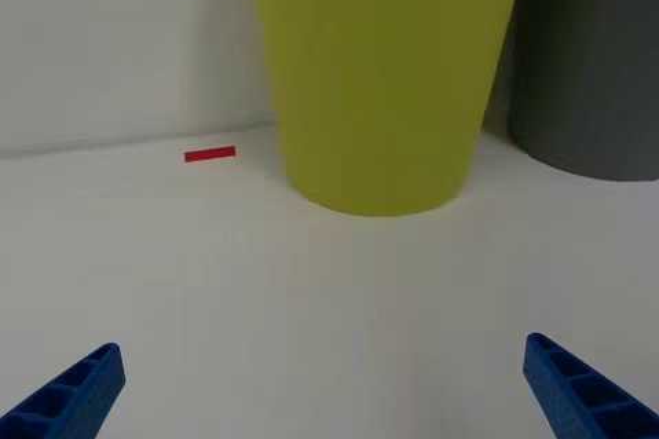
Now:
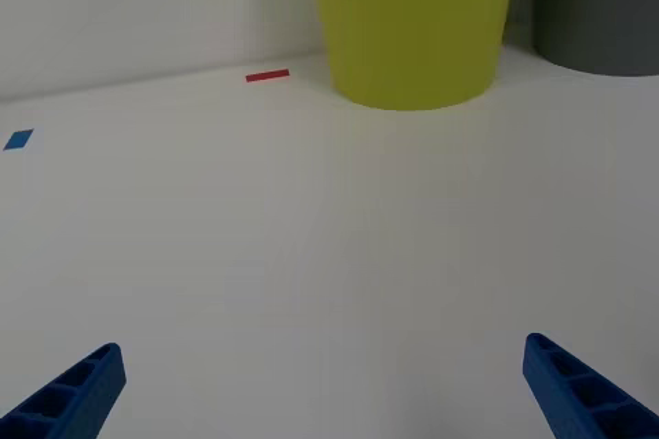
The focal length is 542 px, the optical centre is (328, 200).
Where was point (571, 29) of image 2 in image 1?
[554, 125]
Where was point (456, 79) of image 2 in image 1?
[428, 183]
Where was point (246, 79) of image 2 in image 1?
[185, 156]
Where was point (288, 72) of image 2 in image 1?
[234, 151]
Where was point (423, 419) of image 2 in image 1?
out of view
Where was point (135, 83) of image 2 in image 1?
[55, 155]
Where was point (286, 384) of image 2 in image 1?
out of view
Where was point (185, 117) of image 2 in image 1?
[108, 211]
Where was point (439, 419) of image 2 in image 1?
out of view
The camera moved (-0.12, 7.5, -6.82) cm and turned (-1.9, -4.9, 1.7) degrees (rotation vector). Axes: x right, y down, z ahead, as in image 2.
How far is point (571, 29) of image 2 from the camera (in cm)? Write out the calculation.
Match in image 1: (554, 125)
Lens distortion: small
With the camera's turn undone = (554, 125) rotated by (1.9, 4.9, -1.7) degrees = (609, 95)
Parallax in y = 95 - 29 = 66 px
Pixels from centre = 95 - 200 = -105 px
Depth = (focal length * move down - pixels from centre * move ahead) / parallax = (542 * 7.5 - (-105) * (-6.82)) / 66 = (4065 - 716.1) / 66 = 3348.9 / 66 = 50.7 cm
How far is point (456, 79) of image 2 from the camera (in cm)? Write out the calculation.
Match in image 1: (428, 183)
Lens distortion: small
With the camera's turn undone = (428, 183) rotated by (1.9, 4.9, -1.7) degrees = (476, 161)
Parallax in y = 161 - 79 = 82 px
Pixels from centre = 161 - 200 = -39 px
Depth = (focal length * move down - pixels from centre * move ahead) / parallax = (542 * 7.5 - (-39) * (-6.82)) / 82 = (4065 - 265.98) / 82 = 3799.02 / 82 = 46.3 cm
